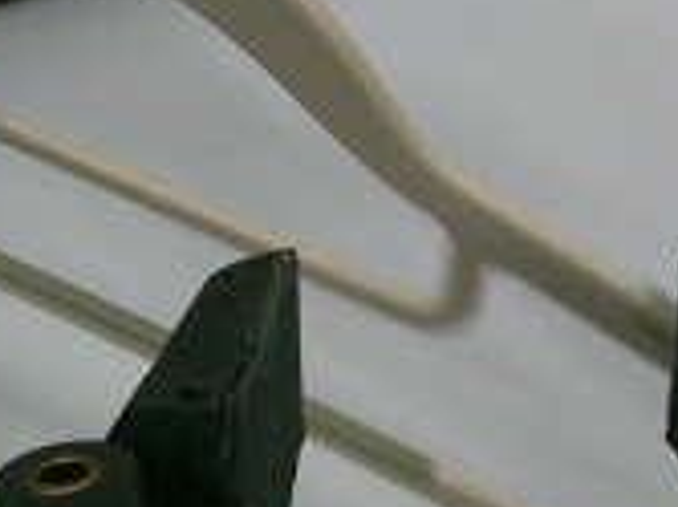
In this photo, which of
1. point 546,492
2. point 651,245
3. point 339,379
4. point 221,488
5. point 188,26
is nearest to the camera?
point 221,488

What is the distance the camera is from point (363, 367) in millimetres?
252

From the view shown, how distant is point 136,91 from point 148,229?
0.249ft

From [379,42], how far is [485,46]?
43 mm

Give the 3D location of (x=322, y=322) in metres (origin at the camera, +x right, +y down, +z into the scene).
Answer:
(-0.004, 0.021, 0.264)

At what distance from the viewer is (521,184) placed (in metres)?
0.303

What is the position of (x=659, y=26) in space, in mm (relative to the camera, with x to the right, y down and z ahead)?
(138, -98, 369)

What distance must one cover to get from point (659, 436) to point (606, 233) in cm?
7.7

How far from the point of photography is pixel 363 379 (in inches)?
9.80

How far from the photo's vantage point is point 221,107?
1.101ft

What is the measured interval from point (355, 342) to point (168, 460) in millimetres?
187

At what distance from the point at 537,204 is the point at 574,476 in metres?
0.103

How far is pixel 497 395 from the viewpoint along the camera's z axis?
244mm

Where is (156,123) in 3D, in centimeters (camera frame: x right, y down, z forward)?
(-6.6, -4.7, 33.0)

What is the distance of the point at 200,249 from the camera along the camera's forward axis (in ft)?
0.935

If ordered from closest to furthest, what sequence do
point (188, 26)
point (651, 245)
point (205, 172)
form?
point (651, 245)
point (205, 172)
point (188, 26)

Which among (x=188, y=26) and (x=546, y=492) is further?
(x=188, y=26)

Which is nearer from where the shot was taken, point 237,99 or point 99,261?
point 99,261

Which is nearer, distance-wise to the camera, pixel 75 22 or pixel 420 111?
pixel 420 111

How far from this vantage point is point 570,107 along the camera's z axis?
1.089 feet

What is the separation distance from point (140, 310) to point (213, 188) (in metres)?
0.055

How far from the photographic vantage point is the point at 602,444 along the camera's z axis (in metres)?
0.232

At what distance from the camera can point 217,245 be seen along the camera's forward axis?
28.6 cm
